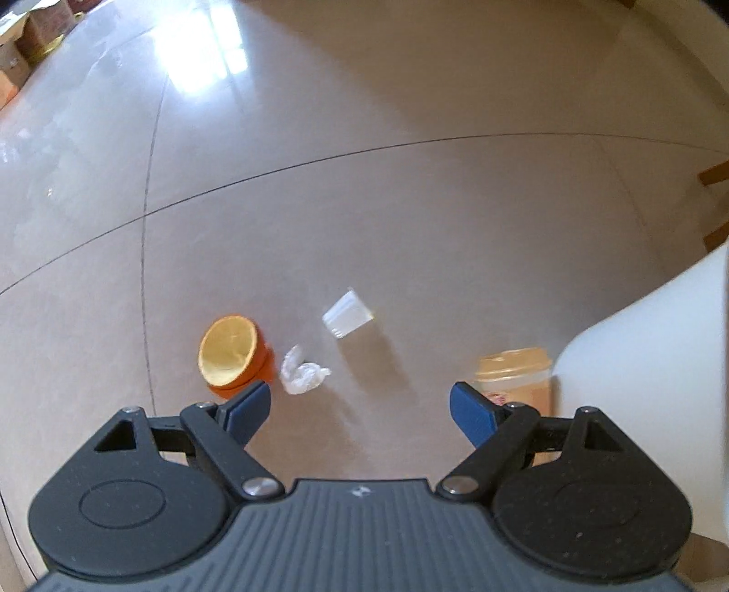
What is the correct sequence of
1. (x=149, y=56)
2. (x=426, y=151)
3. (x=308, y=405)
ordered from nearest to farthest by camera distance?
(x=308, y=405) → (x=426, y=151) → (x=149, y=56)

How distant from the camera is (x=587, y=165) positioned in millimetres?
419

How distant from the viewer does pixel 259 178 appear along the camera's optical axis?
0.44 meters

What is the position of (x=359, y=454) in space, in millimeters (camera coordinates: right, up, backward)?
(4, -153, -343)

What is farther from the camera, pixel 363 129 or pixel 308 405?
pixel 363 129

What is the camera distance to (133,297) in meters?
0.41

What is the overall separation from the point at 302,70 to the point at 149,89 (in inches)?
14.87

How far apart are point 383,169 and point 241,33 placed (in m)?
0.58

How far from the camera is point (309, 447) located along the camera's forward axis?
348 millimetres

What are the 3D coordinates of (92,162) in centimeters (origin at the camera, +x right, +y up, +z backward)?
(-54.6, 31.3, -49.7)

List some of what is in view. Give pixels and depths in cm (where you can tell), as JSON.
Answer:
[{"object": "clear plastic cup", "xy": [346, 314]}, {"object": "crumpled white tissue", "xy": [301, 376], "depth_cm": 36.7}, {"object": "white bin", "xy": [647, 364]}, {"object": "orange paper cup", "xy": [232, 358], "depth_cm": 34.5}, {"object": "tan lidded drink cup", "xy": [515, 378], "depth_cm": 29.5}]

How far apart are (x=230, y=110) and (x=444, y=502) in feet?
2.05

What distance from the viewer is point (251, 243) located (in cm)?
41.5

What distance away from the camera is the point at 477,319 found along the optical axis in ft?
1.22

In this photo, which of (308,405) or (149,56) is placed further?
(149,56)

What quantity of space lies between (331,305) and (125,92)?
771 millimetres

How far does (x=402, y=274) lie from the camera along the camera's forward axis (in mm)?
392

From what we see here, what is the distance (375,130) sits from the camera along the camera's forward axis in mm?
450
